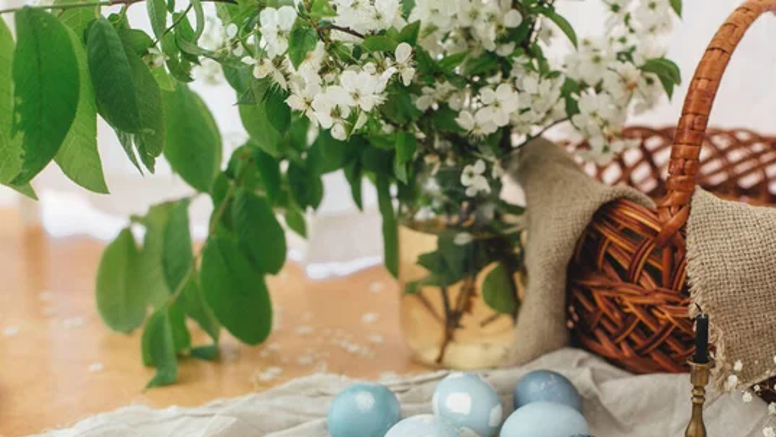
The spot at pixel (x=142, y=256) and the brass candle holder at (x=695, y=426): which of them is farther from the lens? the spot at pixel (x=142, y=256)
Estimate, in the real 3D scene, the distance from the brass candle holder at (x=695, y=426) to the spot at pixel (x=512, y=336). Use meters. 0.216 meters
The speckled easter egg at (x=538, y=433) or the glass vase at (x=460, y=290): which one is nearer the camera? the speckled easter egg
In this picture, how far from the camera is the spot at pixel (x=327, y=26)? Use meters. 0.913 meters
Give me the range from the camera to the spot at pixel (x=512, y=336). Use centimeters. 112.3 centimeters
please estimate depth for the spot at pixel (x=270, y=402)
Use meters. 1.039 meters
